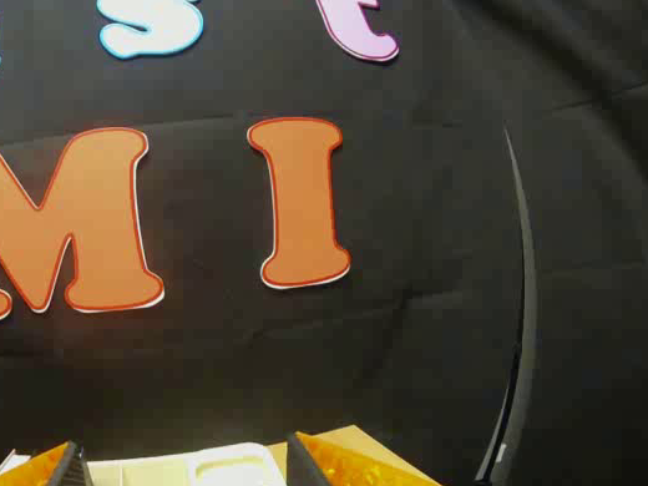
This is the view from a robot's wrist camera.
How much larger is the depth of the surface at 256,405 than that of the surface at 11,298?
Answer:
186 mm
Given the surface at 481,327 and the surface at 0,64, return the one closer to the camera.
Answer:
The surface at 0,64
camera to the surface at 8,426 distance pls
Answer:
483 mm
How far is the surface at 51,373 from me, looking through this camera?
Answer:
524 mm
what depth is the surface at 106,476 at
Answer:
333 mm
